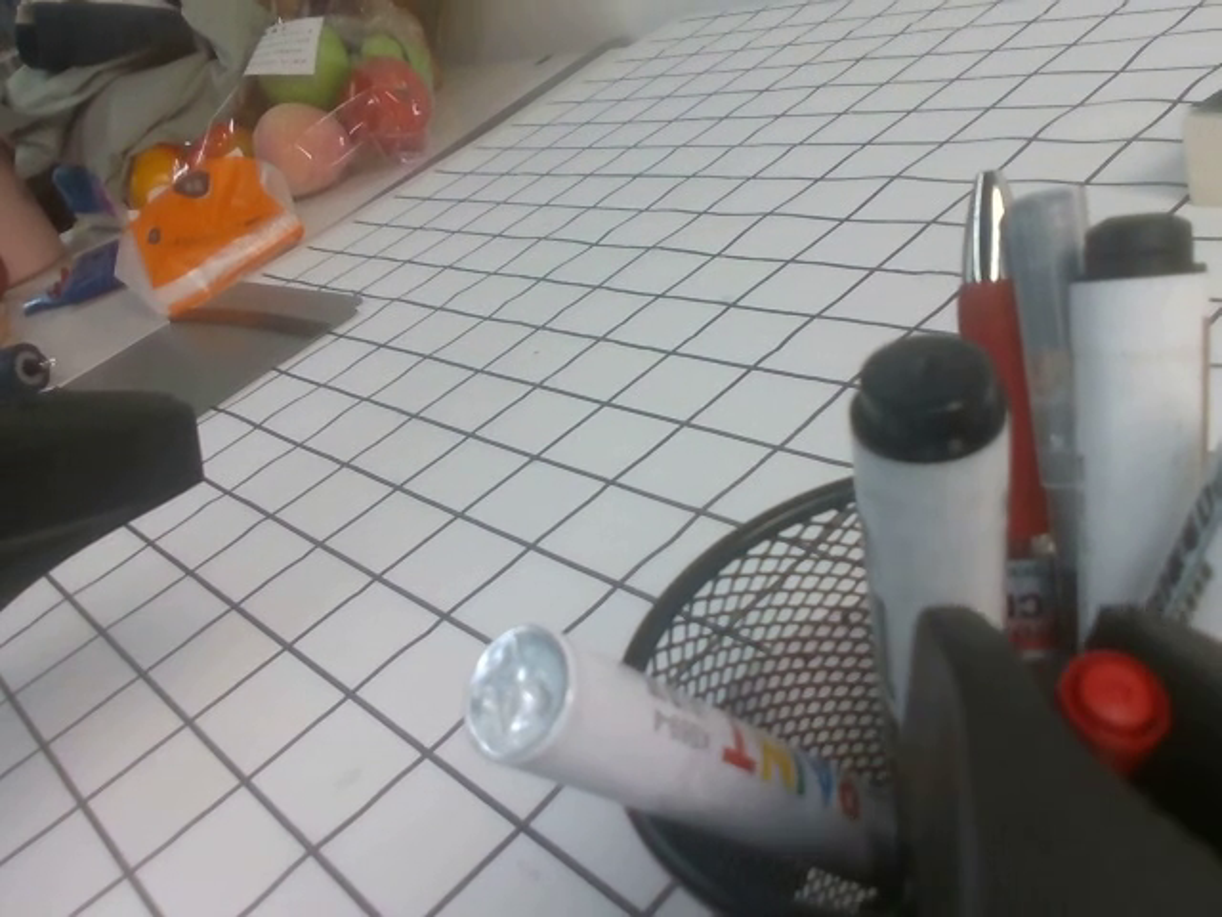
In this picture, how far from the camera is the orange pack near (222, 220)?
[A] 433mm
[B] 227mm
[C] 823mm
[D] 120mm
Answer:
[C]
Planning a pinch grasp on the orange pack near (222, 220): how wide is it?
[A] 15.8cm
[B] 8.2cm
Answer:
[B]
